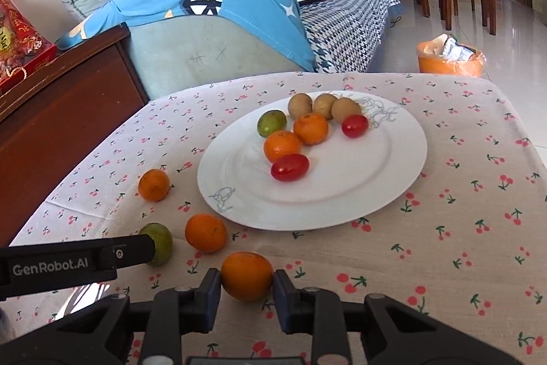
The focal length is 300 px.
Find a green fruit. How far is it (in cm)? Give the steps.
Location: (163, 254)
Opposite edges: (151, 222), (164, 263)
Span in pixels = sqrt((164 - 151)**2 + (263 - 222)**2) = 43 px
True span ~ 3.3 cm
Distance from the camera = focal length * true span / span in pixels = 300 * 3.3 / 43 = 23.0 cm
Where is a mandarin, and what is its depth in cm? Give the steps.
Location: (280, 143)
Opposite edges: (264, 151), (299, 137)
Span in pixels = sqrt((299 - 264)**2 + (151 - 137)**2) = 38 px
True span ~ 3.2 cm
Distance from the camera = focal length * true span / span in pixels = 300 * 3.2 / 38 = 25.3 cm
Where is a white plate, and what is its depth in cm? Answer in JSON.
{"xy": [351, 178], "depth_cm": 21.6}
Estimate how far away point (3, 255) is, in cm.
8.1
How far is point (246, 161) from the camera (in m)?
0.275
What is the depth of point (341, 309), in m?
0.080
